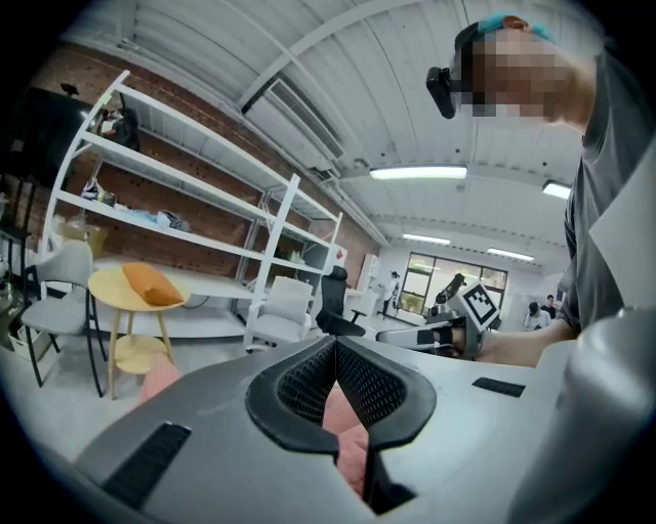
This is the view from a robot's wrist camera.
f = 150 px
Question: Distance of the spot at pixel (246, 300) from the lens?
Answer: Close to 197.1 centimeters.

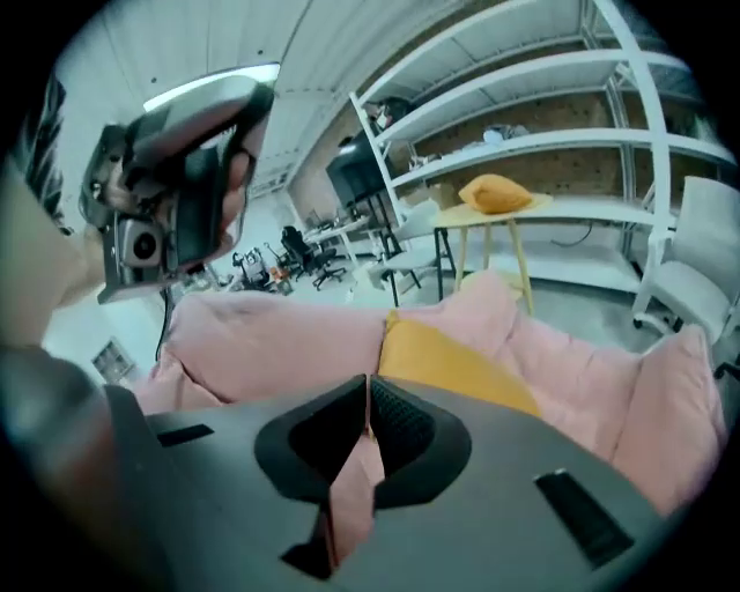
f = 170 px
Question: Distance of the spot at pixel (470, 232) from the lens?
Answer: Close to 171.3 centimeters.

